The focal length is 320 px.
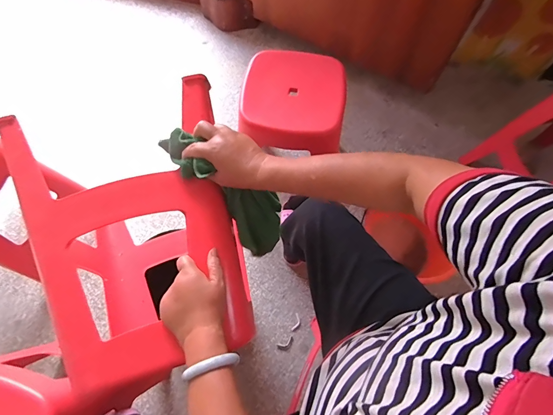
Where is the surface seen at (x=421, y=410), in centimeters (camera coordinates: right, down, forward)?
(10.8, 15.1, 23.9)

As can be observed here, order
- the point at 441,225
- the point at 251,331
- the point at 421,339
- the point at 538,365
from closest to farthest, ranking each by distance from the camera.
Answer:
1. the point at 538,365
2. the point at 421,339
3. the point at 441,225
4. the point at 251,331

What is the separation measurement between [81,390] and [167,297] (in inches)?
7.62

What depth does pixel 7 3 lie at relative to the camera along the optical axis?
1.697 m

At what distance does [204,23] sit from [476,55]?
1329mm

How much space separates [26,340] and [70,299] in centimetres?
81.3

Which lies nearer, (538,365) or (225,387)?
(538,365)

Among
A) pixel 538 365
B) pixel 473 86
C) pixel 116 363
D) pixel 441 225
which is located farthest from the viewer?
pixel 473 86

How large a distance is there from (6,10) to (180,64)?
0.999 meters

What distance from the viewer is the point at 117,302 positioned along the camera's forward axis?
28.38 inches

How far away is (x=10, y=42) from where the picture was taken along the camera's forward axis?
160.9cm

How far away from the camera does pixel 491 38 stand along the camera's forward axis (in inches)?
54.81

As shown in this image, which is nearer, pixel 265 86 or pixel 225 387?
pixel 225 387

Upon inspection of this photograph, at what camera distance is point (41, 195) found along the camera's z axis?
1.698 feet

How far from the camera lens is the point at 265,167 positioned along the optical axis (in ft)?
1.580

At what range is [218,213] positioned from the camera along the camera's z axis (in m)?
0.564

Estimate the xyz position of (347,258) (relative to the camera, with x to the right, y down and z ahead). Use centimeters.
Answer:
(13.5, 9.7, 61.0)

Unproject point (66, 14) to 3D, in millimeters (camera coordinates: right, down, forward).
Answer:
(-1113, -1022, 1701)

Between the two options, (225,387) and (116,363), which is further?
(116,363)

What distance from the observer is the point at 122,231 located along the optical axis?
839mm

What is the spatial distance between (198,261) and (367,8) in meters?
1.578

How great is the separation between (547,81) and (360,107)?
2.701 feet

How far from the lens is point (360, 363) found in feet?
1.285
